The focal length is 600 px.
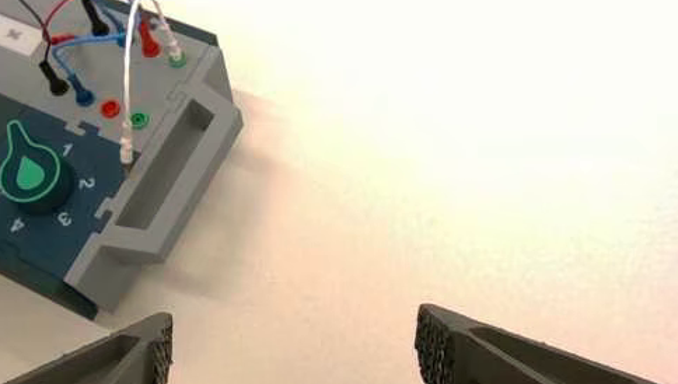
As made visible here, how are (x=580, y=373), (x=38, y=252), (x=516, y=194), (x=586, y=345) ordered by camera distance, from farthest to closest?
(x=516, y=194) → (x=586, y=345) → (x=38, y=252) → (x=580, y=373)

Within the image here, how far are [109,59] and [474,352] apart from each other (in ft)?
1.289

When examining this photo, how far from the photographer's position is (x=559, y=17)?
564mm

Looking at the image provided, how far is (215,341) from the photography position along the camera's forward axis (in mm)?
432

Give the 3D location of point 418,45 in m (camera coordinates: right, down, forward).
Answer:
(0.068, -0.129, 0.549)

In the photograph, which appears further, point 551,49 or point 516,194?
point 551,49

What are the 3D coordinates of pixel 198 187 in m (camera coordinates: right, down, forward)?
(-0.095, -0.003, 0.391)

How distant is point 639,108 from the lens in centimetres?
52.6

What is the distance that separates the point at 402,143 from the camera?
50.6cm

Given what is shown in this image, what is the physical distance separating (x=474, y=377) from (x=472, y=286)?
35.1 cm

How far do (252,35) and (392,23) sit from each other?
0.418ft

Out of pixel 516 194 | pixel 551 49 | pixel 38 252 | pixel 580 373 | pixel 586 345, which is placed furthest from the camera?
pixel 551 49

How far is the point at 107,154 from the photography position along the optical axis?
39.6 centimetres

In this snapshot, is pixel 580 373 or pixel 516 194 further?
pixel 516 194

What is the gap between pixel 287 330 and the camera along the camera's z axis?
1.435ft

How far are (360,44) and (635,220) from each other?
0.265m

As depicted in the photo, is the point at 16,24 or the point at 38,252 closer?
the point at 38,252

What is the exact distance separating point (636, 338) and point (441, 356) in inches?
14.70

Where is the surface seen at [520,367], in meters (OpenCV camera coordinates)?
(0.029, 0.029, 0.101)

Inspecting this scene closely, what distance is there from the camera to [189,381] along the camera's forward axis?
0.419m

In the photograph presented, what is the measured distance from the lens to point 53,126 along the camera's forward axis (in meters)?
0.405

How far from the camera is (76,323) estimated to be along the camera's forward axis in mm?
432

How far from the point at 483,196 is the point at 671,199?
14.1 cm
